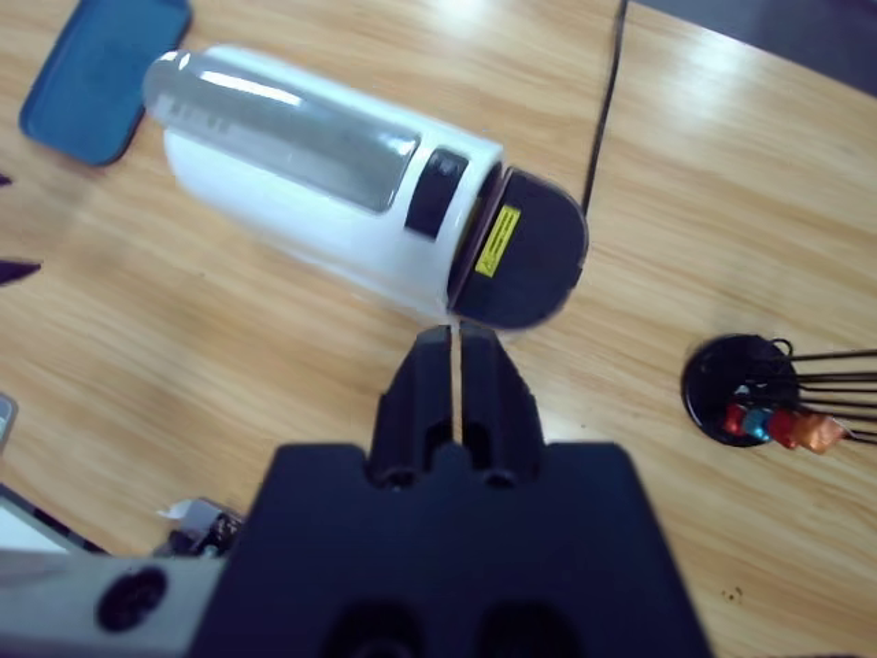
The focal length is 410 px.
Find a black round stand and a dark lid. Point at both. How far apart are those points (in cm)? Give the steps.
Black round stand: at (726, 363), depth ≈ 40.4 cm
Dark lid: at (522, 266), depth ≈ 26.6 cm
Gap in the image plane ≈ 23.8 cm
Depth gap = 40.4 - 26.6 = 13.8 cm
Straight-line distance = √(gap in the image plane² + depth gap²) = √(23.8² + 13.8²) = 27.5 cm
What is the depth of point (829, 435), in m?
0.273
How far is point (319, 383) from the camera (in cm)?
44.7
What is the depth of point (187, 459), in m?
0.452
